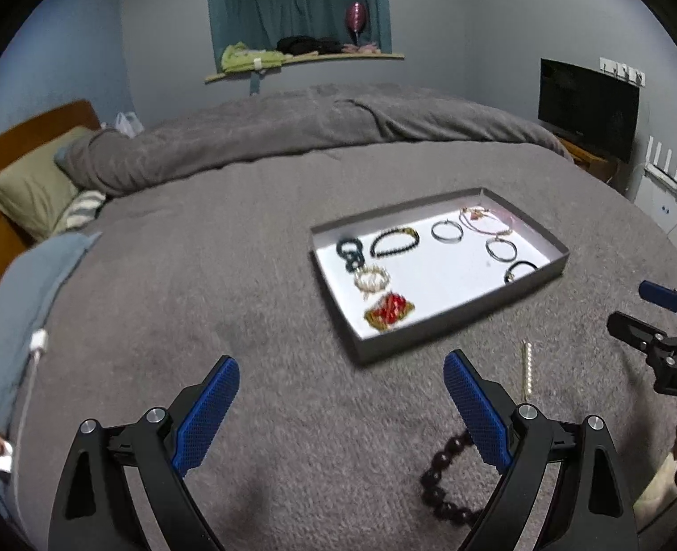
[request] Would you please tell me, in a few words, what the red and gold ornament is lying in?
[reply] A shallow grey box
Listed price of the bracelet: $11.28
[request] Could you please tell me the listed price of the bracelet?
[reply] $11.28
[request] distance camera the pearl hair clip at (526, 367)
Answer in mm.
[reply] ~193 mm
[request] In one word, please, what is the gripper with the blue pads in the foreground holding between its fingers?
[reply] Nothing
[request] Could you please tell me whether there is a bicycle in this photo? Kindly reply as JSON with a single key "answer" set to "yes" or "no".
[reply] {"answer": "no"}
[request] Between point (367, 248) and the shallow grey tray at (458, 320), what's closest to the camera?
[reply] the shallow grey tray at (458, 320)
